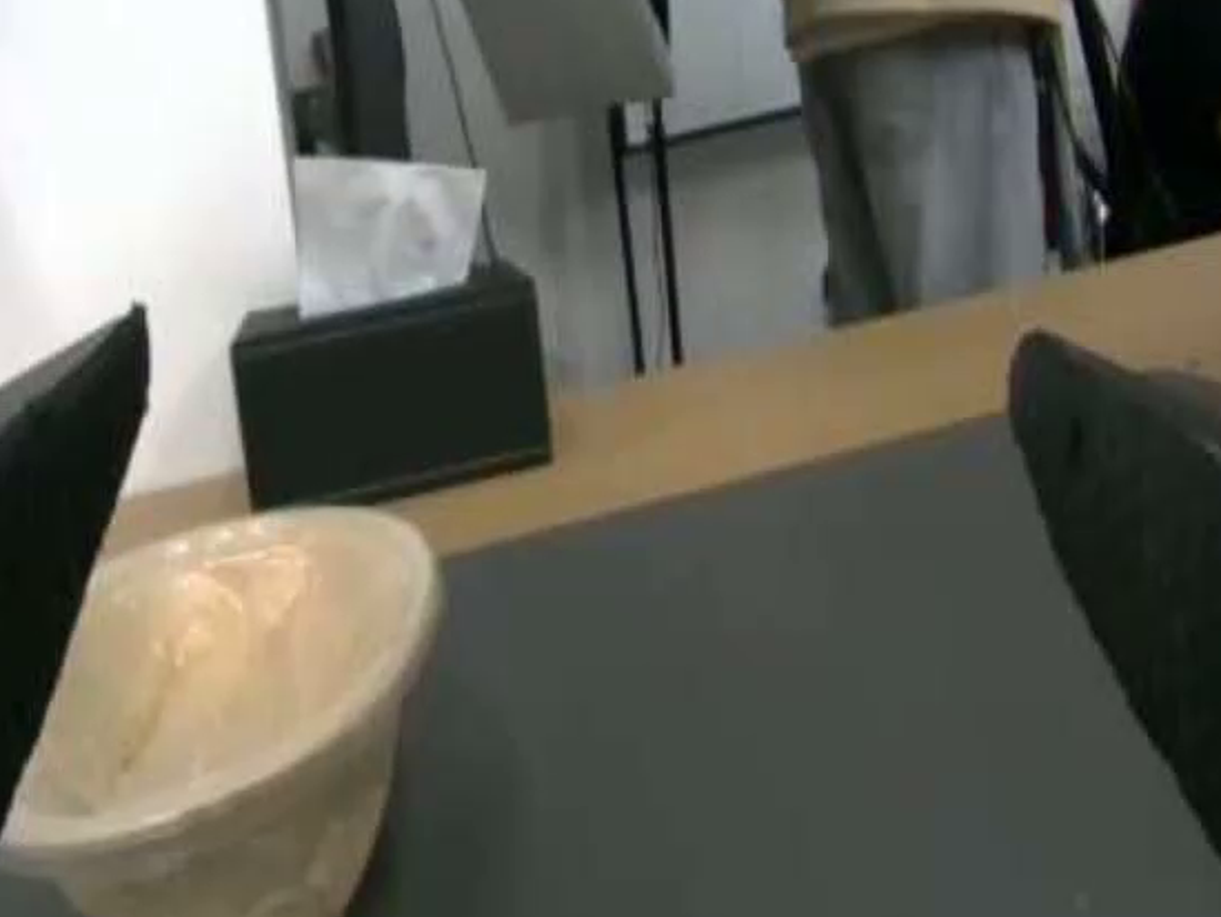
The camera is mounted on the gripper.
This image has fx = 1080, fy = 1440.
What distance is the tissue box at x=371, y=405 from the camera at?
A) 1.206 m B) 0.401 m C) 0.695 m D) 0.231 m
C
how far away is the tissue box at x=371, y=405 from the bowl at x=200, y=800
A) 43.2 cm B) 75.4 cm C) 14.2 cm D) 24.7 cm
A
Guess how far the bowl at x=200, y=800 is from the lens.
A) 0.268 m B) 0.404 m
A
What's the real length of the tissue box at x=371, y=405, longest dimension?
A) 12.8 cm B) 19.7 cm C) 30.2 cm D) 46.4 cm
B
